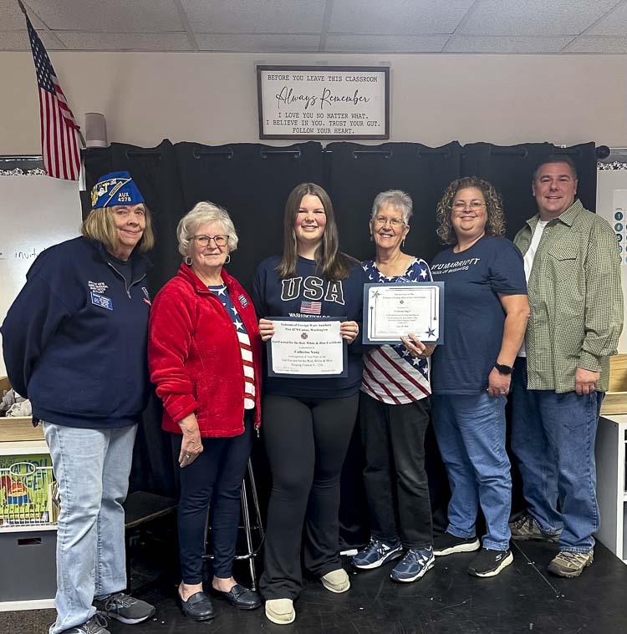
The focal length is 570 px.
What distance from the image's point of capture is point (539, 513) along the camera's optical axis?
2768mm

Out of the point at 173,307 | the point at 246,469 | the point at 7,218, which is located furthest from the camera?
the point at 7,218

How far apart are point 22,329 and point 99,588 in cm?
104

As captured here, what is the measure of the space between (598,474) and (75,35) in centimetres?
323

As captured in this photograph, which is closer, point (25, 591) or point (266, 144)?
point (25, 591)

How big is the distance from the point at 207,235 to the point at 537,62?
2.06 metres

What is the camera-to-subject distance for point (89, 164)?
271 centimetres

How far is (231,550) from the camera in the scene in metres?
2.24

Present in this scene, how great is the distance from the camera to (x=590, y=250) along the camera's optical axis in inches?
96.2

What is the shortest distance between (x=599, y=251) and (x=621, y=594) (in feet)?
4.61

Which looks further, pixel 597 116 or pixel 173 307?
pixel 597 116

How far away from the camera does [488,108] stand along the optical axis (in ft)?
9.79

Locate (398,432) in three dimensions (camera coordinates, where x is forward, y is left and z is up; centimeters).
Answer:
(241, -36, -49)

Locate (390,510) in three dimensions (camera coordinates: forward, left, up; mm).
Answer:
(2523, -342, -857)

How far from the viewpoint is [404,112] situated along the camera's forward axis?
2957mm

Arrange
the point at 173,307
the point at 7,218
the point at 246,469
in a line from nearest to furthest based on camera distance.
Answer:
1. the point at 173,307
2. the point at 246,469
3. the point at 7,218

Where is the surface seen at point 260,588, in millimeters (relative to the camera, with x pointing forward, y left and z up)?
(2252, 209, -1072)

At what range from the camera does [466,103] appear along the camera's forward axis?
297cm

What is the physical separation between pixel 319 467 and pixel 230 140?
168 cm

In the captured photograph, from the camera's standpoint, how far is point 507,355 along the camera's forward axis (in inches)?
93.8

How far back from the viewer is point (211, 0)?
7.73 feet

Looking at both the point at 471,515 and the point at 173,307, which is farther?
the point at 471,515

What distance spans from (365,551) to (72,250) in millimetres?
1769
